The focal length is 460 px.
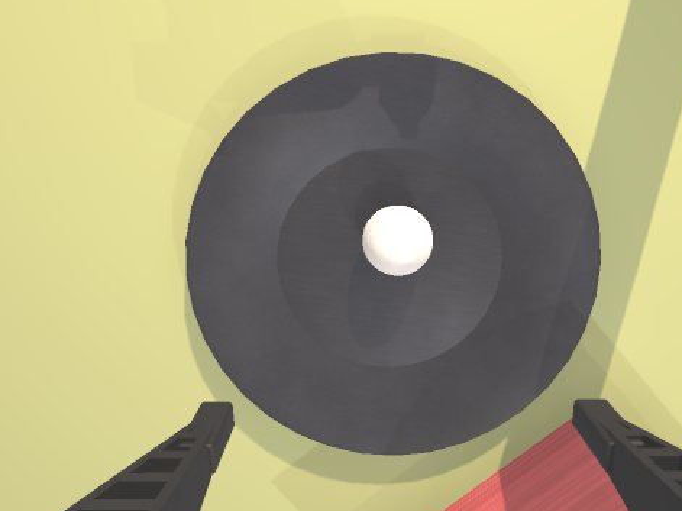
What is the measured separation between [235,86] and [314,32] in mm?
56

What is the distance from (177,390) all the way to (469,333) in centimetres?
19.6

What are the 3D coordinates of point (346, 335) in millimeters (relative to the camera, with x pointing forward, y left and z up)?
(297, -4, -50)

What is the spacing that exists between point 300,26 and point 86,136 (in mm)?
146

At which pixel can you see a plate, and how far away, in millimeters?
(361, 322), 295 millimeters

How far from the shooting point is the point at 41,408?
323 millimetres

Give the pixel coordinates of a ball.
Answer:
(397, 241)

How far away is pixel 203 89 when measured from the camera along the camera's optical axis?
0.27m

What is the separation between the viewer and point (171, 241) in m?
0.29

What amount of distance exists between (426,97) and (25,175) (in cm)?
24.9

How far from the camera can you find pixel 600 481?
260mm

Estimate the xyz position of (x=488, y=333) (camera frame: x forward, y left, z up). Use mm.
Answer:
(290, -92, -48)

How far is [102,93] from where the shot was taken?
0.27 meters

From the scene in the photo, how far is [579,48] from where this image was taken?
0.26 meters

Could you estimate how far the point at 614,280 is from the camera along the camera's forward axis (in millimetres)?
286

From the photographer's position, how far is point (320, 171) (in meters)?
0.27
